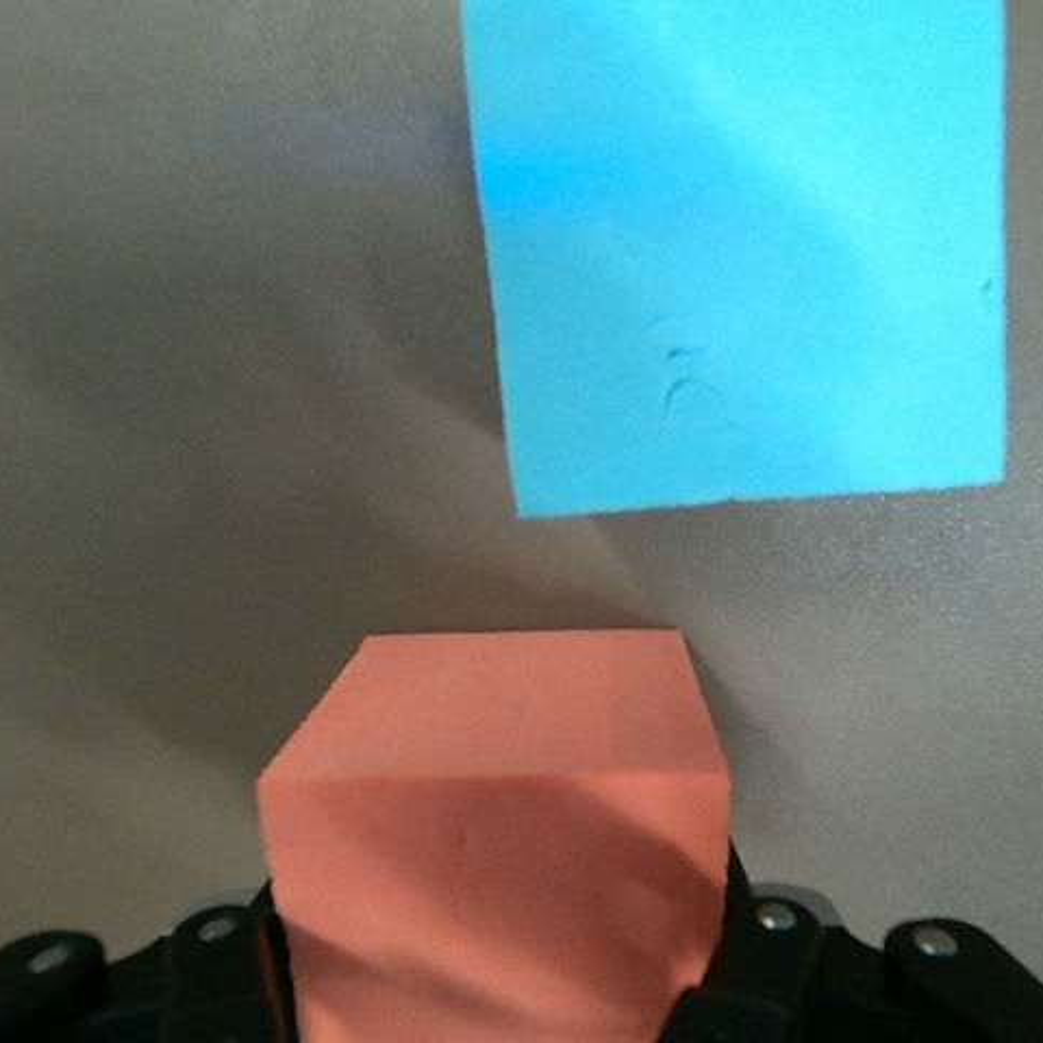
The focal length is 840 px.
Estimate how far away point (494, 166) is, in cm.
9.5
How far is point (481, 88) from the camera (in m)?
0.094
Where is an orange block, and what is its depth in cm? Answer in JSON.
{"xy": [496, 813], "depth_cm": 10.9}
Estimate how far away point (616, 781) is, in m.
0.108
